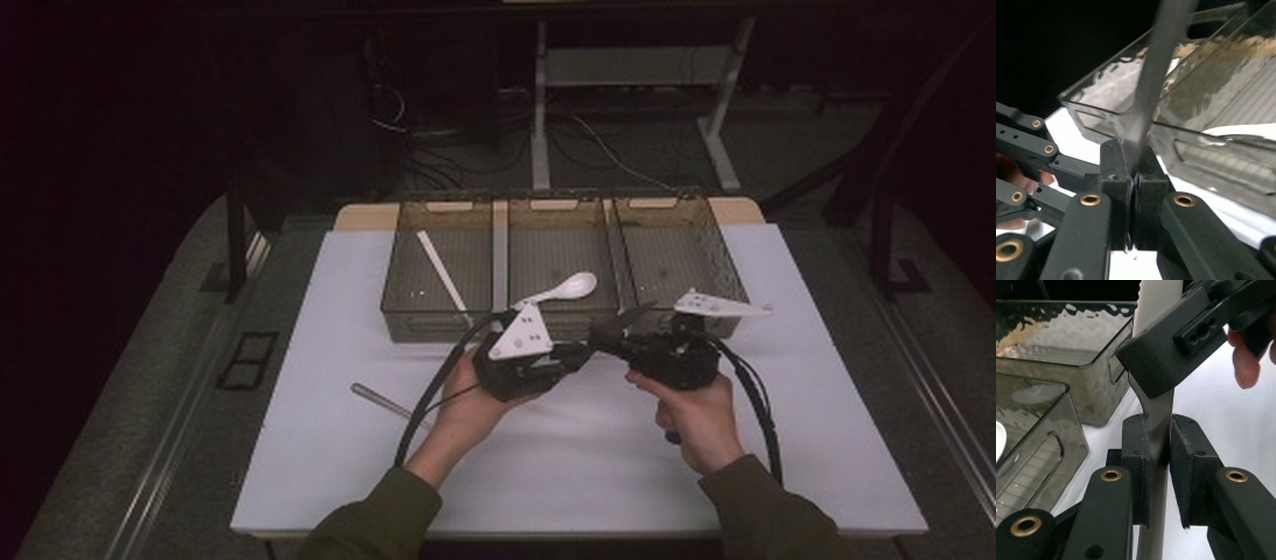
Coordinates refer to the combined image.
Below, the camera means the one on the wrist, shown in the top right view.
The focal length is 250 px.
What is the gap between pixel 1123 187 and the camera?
76 mm

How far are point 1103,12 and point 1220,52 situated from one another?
1.890 feet

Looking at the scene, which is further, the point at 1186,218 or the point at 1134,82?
the point at 1134,82

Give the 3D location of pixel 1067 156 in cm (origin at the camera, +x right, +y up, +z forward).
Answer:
(-4.0, -1.0, 14.3)

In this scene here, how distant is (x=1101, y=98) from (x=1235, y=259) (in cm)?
38.6

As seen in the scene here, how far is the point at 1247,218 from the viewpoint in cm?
21.5

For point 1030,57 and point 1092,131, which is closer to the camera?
point 1092,131

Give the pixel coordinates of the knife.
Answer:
(1154,75)

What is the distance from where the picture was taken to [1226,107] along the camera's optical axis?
0.333 metres

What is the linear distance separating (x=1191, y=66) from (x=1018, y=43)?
487mm

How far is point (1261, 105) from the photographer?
0.314m

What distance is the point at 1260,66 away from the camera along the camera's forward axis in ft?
1.211

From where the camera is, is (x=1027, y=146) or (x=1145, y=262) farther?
(x=1145, y=262)

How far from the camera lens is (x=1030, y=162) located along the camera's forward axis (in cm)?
15.0

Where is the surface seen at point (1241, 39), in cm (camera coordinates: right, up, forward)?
(12.4, 12.0, 32.3)

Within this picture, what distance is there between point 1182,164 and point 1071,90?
8.56 inches

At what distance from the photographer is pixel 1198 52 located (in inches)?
12.52

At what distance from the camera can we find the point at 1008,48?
1.920 ft
